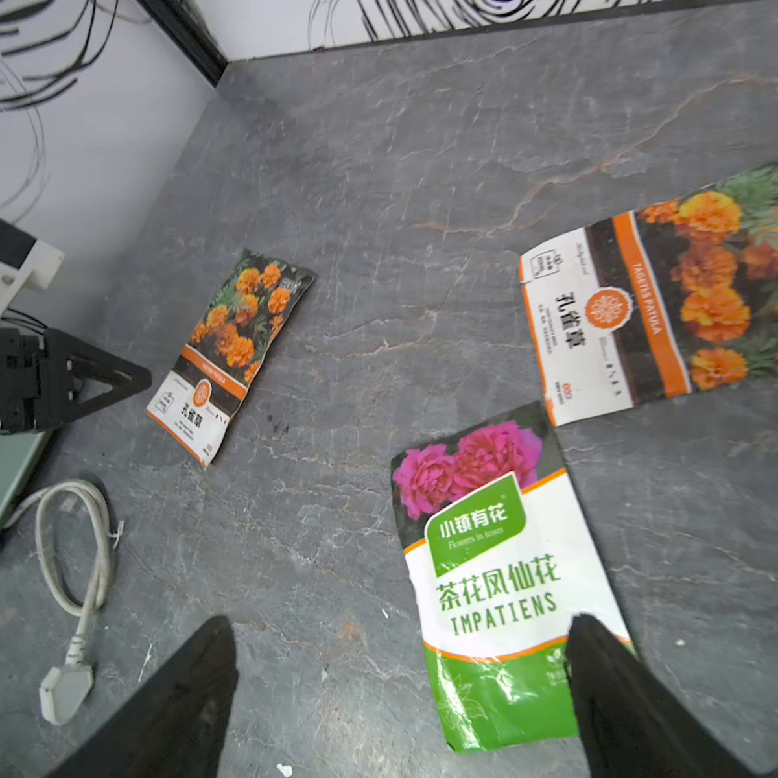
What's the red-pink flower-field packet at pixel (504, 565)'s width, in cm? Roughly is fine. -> 10 centimeters
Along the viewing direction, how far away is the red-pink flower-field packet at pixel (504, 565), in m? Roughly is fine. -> 0.23 meters
